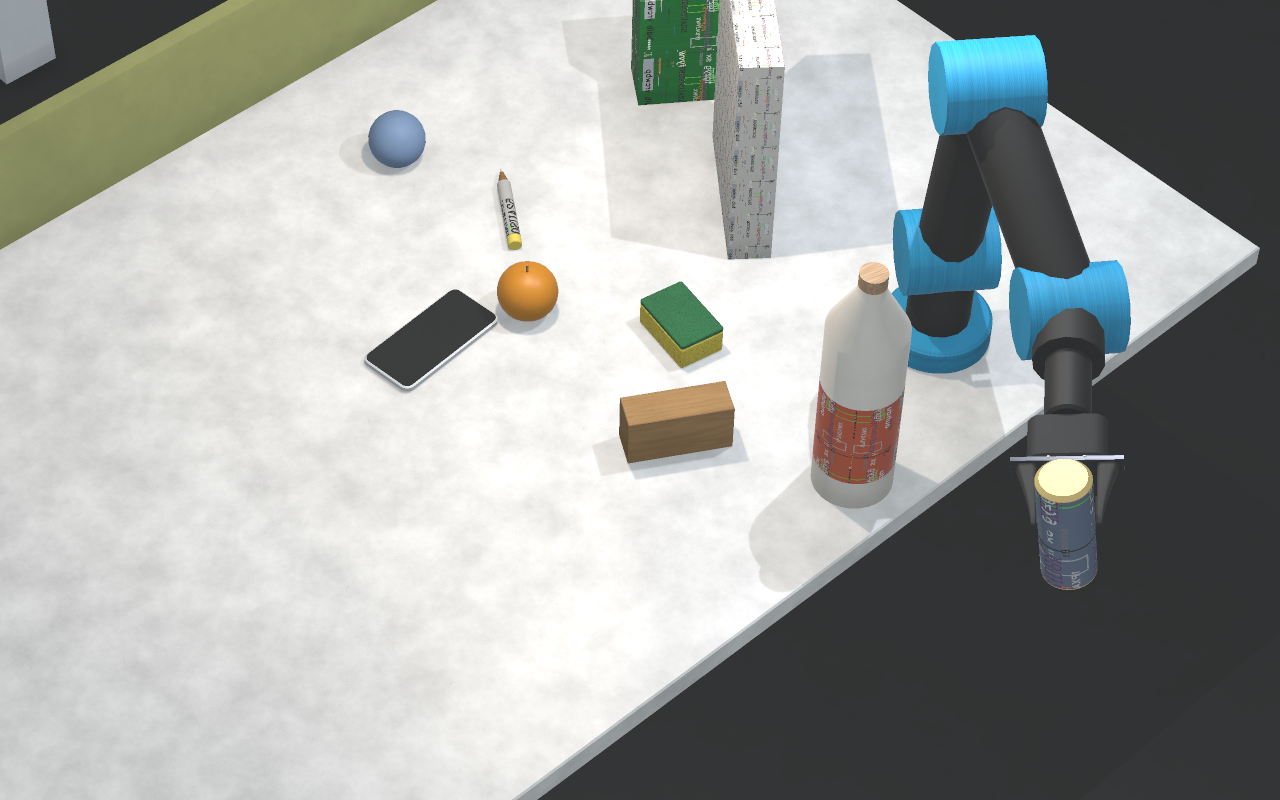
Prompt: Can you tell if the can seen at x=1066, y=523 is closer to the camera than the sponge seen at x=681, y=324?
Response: Yep

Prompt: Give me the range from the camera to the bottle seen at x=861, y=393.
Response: 3.07 m

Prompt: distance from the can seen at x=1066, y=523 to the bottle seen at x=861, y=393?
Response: 0.36 m

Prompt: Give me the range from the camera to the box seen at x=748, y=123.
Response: 3.29 m

